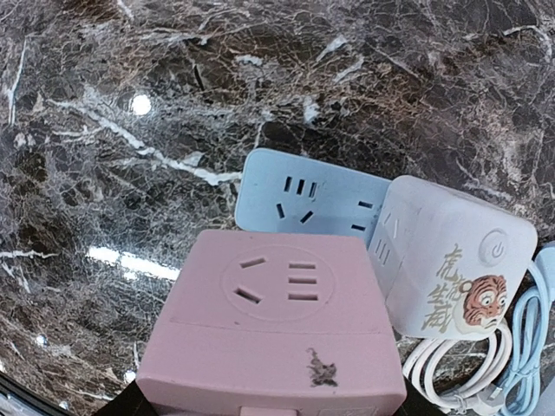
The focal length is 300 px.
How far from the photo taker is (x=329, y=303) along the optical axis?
71mm

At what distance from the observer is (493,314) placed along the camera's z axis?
94 millimetres

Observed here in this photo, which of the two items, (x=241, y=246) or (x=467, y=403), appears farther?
(x=467, y=403)

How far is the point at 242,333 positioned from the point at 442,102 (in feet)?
0.576

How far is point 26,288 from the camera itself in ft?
0.692

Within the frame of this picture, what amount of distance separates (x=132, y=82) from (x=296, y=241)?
0.149 meters

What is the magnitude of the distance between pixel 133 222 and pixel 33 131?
0.114 m

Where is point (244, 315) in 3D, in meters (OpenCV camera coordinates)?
(-0.006, 0.025, 0.067)

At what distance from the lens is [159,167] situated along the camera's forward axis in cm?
17.6

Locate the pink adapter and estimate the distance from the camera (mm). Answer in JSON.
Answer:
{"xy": [273, 316], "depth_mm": 67}

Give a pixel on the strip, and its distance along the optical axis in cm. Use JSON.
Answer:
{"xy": [308, 195], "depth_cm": 14.8}

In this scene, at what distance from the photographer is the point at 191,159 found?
174 millimetres

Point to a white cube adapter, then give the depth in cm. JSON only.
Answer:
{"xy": [455, 255], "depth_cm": 8.8}

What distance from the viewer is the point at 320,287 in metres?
0.076

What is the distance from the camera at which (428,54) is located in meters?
0.149

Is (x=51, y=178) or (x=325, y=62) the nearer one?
(x=325, y=62)

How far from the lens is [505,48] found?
0.465 feet

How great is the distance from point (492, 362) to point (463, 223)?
222 millimetres

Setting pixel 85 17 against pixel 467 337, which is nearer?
pixel 467 337

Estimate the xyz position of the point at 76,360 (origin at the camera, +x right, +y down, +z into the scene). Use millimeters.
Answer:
(-193, 153, 228)
